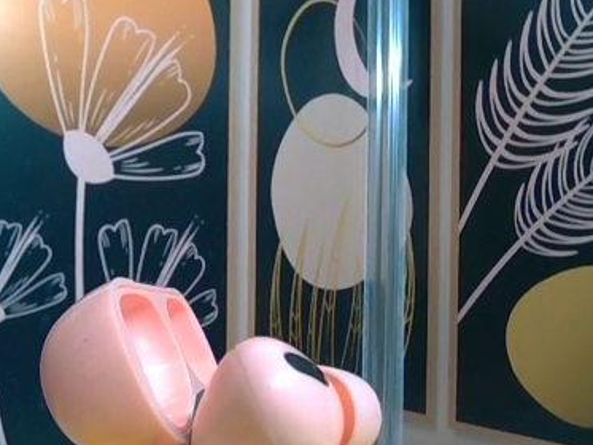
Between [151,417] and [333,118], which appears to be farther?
[333,118]

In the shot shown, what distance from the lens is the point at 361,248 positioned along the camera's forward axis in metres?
0.865

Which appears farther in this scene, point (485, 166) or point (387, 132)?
point (387, 132)

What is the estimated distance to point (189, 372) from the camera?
85mm

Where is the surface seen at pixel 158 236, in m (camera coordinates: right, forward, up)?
(-0.136, 0.611, -0.013)

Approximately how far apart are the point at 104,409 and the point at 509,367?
773 mm

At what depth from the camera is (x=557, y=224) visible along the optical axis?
74.1 cm

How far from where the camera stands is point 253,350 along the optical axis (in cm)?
6.8

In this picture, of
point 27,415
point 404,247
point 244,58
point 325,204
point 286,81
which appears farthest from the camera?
point 404,247

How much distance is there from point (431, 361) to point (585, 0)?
1.517 feet

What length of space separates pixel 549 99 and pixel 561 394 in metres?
0.338

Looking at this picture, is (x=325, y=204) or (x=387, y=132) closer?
(x=325, y=204)

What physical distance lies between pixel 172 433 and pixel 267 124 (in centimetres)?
67.6

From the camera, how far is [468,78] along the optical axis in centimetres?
81.8

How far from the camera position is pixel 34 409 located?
0.509 m

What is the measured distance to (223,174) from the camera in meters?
0.677

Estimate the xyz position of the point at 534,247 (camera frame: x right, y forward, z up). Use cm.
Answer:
(27.7, 75.6, -3.0)

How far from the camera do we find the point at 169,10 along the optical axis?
0.627 metres

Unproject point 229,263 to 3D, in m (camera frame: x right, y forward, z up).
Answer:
(-0.073, 0.681, -0.044)

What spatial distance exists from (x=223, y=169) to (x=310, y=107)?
167 mm

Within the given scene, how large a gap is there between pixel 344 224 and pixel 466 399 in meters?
0.271

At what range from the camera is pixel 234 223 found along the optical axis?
688 mm

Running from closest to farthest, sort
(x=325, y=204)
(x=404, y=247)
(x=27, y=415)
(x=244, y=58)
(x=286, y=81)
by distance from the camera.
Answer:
(x=27, y=415), (x=244, y=58), (x=286, y=81), (x=325, y=204), (x=404, y=247)
